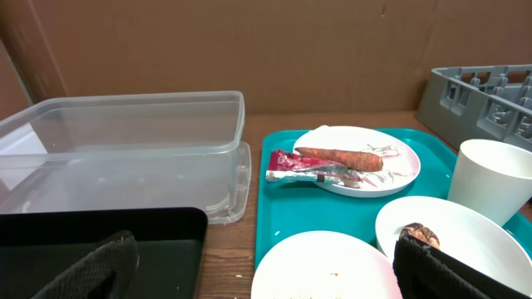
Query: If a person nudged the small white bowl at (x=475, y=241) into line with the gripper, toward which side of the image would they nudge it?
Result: left
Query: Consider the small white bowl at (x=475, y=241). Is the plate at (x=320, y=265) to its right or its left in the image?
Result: left
